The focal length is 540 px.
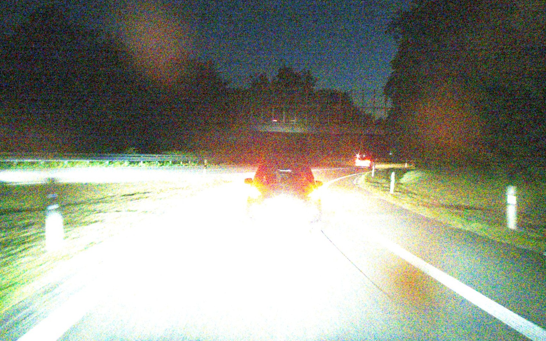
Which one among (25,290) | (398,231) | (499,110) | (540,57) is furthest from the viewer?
(499,110)

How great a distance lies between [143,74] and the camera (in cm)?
7087

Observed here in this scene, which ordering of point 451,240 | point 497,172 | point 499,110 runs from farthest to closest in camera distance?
point 497,172 > point 499,110 > point 451,240

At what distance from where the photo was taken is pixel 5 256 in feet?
24.6

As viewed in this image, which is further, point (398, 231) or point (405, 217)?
point (405, 217)

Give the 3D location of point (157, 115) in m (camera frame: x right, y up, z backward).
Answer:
(-15.82, 7.28, -74.81)

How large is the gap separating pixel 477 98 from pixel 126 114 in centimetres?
5249

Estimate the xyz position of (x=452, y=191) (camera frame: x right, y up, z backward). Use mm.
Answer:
(9575, -1067, -29099)

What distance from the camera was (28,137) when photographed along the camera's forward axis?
57261mm

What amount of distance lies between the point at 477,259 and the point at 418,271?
1.87 m

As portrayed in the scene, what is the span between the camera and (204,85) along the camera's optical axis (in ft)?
253

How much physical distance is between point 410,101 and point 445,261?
101ft

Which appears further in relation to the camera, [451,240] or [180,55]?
[180,55]

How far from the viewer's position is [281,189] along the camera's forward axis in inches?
409

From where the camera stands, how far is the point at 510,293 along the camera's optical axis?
6.85m

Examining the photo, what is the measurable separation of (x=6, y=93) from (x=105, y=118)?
10760mm

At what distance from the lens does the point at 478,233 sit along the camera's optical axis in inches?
534

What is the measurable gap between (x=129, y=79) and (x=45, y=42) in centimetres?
1614

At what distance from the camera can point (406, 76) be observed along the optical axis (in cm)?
3641

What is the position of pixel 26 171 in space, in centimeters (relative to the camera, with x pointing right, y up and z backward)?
(-1361, -5, -3002)

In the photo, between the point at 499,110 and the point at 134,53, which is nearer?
the point at 499,110

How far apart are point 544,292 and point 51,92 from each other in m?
53.6

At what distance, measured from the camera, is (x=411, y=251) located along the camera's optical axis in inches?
393
